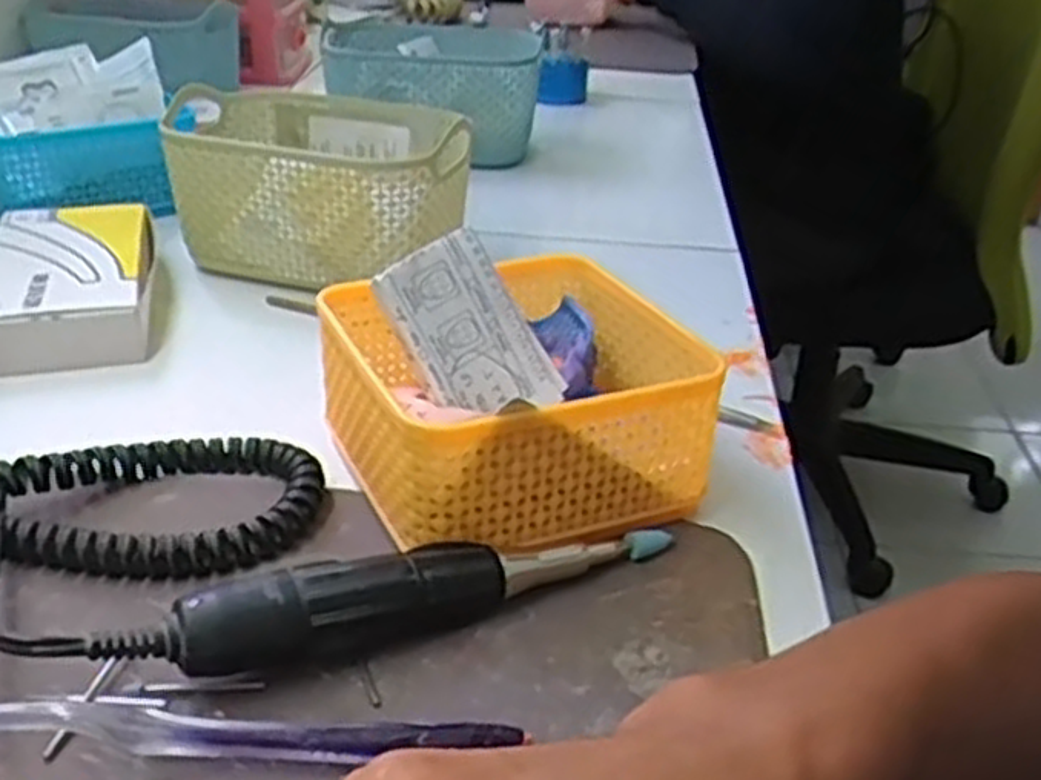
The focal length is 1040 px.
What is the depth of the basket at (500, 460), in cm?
42.2
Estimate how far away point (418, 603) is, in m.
0.34
